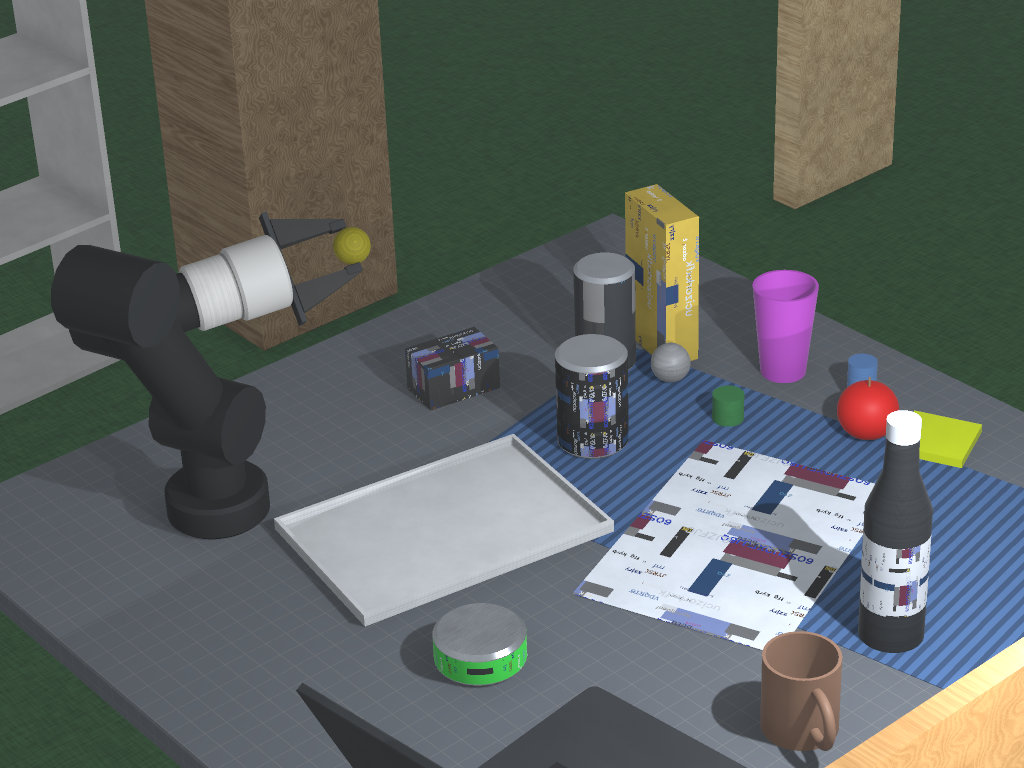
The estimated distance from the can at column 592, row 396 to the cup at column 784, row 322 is 0.25m.
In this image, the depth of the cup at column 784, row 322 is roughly 2.48m.
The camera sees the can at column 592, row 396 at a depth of 2.37m.
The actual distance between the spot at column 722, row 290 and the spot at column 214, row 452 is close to 0.71m.
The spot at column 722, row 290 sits 2.71m from the camera.
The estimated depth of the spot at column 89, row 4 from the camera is 5.44m.
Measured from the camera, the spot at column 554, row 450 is 2.43m away.
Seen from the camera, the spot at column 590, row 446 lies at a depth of 2.40m.
